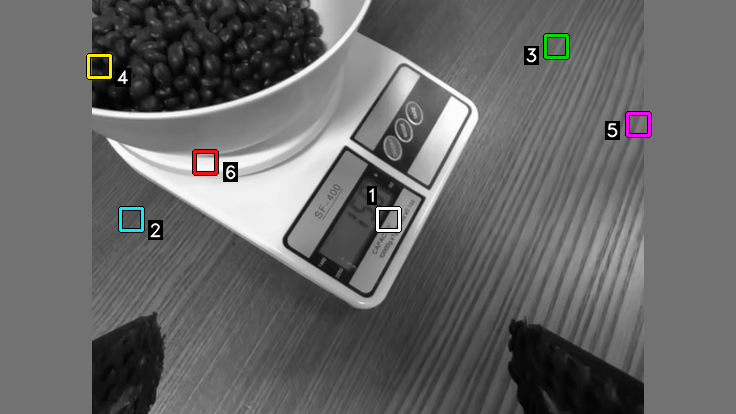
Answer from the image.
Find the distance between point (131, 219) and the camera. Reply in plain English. Point (131, 219) is at a depth of 208 millimetres.
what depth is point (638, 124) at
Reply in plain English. Relative to the camera, point (638, 124) sits at a depth of 285 millimetres.
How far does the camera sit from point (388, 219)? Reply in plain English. In this image, the depth of point (388, 219) is roughly 212 millimetres.
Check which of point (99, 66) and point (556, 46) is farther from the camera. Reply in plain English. Of point (99, 66) and point (556, 46), the more distant from the viewpoint is point (556, 46).
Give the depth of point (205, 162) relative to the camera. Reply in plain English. The image puts point (205, 162) at a depth of 192 millimetres.
